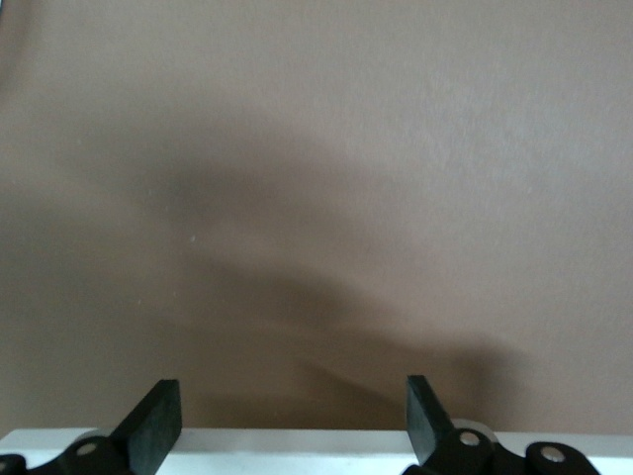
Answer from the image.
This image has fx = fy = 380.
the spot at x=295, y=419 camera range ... 23 cm.
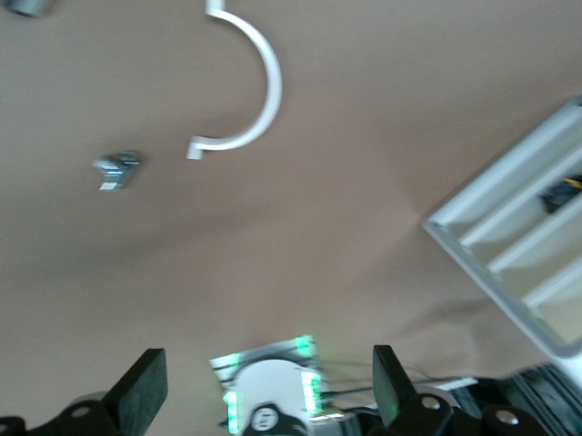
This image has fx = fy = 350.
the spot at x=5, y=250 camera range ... 51 cm.
